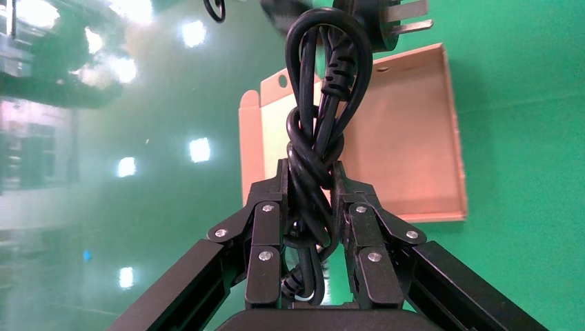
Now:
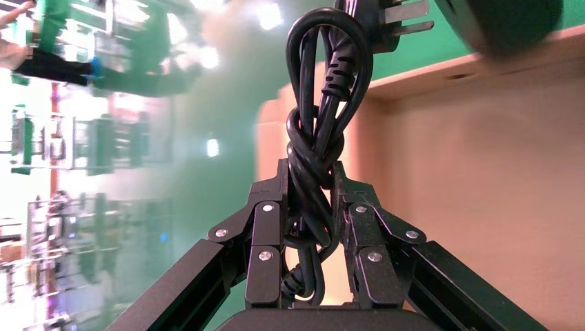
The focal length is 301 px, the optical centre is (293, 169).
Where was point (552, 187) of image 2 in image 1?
[431, 136]
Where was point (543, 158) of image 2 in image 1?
[426, 121]
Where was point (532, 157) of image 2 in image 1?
[421, 121]
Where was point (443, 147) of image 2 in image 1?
[374, 119]
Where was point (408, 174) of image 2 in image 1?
[354, 138]
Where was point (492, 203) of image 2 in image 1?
[403, 149]
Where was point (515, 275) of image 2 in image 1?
[416, 189]
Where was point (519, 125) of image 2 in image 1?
[414, 103]
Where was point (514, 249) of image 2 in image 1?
[415, 174]
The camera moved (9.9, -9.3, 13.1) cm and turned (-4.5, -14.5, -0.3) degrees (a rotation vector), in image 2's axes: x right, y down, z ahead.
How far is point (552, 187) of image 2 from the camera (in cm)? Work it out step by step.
Same point in image 1: (431, 136)
Lens distortion: small
Corrected for the turn = (431, 136) rotated by (4.5, 14.5, 0.3) degrees = (541, 105)
Disparity in y = 105 - 187 = -82 px
Pixels from centre = 105 - 169 = -64 px
Depth = (focal length * move down - pixels from centre * move ahead) / disparity = (301 * (-9.3) - (-64) * 13.1) / (-82) = (-2799.3 - (-838.4)) / (-82) = -1960.9 / (-82) = 23.9 cm
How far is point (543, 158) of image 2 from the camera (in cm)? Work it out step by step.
Same point in image 1: (426, 121)
Lens distortion: small
Corrected for the turn = (426, 121) rotated by (4.5, 14.5, 0.3) degrees = (535, 87)
Disparity in y = 87 - 158 = -71 px
Pixels from centre = 87 - 169 = -82 px
Depth = (focal length * move down - pixels from centre * move ahead) / disparity = (301 * (-9.3) - (-82) * 13.1) / (-71) = (-2799.3 - (-1074.2)) / (-71) = -1725.1 / (-71) = 24.3 cm
